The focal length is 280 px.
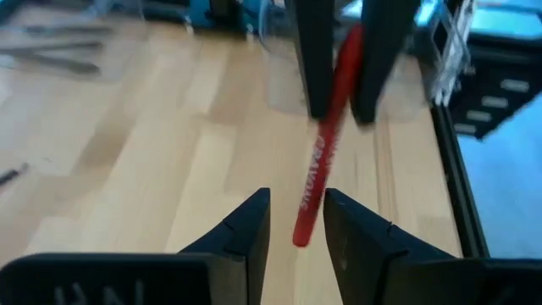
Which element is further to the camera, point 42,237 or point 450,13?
point 450,13

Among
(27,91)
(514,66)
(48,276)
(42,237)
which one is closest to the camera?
(48,276)

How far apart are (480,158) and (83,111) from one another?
158.7cm

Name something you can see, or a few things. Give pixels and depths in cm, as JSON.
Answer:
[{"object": "red crayon", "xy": [321, 152], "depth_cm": 9.6}]

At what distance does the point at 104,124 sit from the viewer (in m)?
0.372

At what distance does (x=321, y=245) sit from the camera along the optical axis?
1.000 feet

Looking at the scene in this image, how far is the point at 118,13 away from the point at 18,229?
386 millimetres

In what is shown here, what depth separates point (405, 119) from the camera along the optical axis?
40.9 centimetres

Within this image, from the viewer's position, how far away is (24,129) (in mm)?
360

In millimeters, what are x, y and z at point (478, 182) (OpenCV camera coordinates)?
(946, 125, 1250)

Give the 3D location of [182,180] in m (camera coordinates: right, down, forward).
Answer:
(-0.111, 0.031, 0.336)

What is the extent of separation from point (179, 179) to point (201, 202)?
0.043 m

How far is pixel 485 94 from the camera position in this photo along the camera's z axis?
0.513m

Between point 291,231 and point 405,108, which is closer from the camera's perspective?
point 291,231

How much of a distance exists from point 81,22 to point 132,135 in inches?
10.77

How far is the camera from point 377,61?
3.17 inches

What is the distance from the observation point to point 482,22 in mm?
497

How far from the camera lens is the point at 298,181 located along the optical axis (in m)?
0.344
